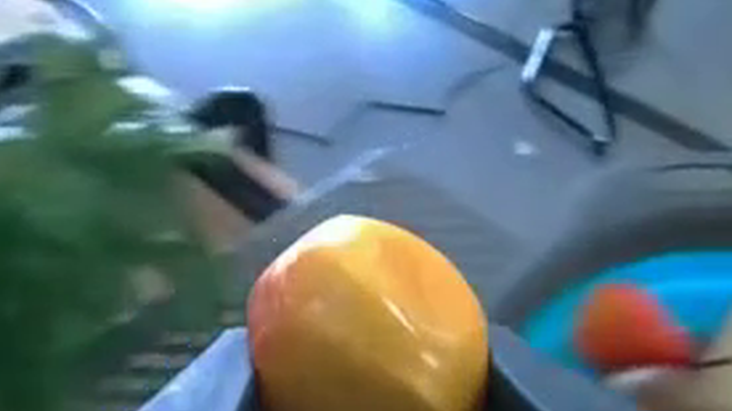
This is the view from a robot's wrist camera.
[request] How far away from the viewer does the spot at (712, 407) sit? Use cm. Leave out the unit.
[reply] 23.8
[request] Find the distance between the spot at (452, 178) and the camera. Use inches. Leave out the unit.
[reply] 70.7
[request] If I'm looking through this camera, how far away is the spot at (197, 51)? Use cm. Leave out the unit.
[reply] 213.0
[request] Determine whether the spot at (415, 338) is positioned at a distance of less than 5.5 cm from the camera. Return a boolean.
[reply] False
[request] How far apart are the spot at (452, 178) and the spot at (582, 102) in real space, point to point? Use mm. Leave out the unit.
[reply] 392
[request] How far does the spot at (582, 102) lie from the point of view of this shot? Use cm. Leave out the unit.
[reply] 196.8
